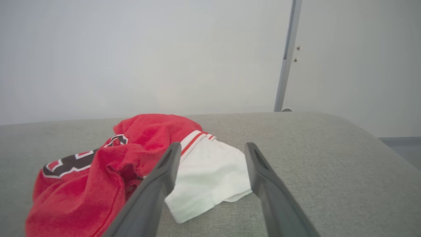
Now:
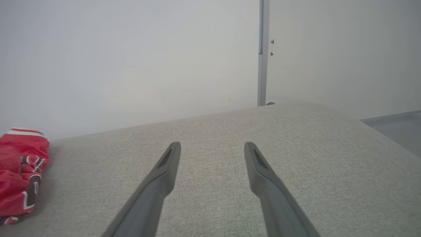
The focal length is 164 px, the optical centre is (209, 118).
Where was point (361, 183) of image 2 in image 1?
[376, 201]
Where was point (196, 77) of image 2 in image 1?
[217, 75]
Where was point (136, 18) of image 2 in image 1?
[166, 12]
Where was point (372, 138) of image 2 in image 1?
[391, 158]
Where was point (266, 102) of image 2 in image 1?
[282, 108]
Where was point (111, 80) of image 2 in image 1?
[136, 69]
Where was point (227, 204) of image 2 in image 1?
[243, 203]
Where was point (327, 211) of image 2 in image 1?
[340, 223]
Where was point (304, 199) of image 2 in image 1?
[318, 209]
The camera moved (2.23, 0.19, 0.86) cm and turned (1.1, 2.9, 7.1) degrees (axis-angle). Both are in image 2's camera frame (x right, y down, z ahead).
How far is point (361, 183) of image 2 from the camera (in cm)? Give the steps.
In image 1: (376, 201)
Lens distortion: too large to triangulate
Depth by eye ≈ 18.4 cm
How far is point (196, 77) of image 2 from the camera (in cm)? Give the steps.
In image 1: (217, 75)
Lens distortion: small
Without the rotation = (217, 75) rotated by (-1.1, -2.9, -7.1) degrees = (204, 78)
Shift in x = 204 - 196 = 8 px, too small to triangulate
Depth by eye ≈ 49.8 cm
